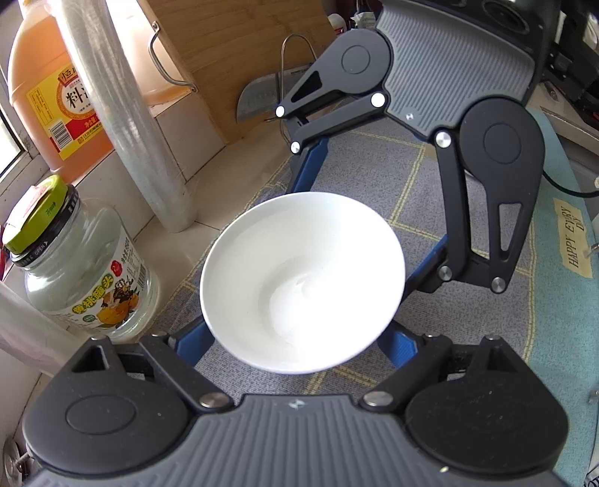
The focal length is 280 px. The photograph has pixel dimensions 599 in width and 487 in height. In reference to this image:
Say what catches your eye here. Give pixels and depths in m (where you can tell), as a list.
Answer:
- orange bottle (48,94)
- green lid (42,215)
- white bowl (303,285): 0.176 m
- teal towel (562,262)
- grey checked mat (423,195): 0.277 m
- cleaver (258,101): 0.307 m

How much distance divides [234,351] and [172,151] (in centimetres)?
30.1

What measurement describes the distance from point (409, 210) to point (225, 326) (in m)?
0.216

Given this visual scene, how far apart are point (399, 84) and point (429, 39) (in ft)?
0.100

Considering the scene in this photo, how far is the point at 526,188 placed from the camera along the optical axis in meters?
0.087

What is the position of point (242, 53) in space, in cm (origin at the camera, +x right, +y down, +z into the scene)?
(-6.6, -24.6, 27.8)

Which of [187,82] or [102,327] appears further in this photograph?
[187,82]

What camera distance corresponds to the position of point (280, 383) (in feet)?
0.608

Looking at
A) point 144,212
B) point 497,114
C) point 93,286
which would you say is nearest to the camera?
point 497,114

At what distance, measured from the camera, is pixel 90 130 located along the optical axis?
218mm

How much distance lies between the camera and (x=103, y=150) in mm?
242

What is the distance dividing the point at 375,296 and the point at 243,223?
0.289 ft

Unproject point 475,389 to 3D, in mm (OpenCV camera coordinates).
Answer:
(47, 36, 56)

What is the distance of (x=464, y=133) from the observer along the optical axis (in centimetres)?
10.0

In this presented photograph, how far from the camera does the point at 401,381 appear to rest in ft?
0.221

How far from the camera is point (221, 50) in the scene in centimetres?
25.6

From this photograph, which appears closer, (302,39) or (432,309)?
(432,309)

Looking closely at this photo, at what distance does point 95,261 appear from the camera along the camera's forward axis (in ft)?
0.566
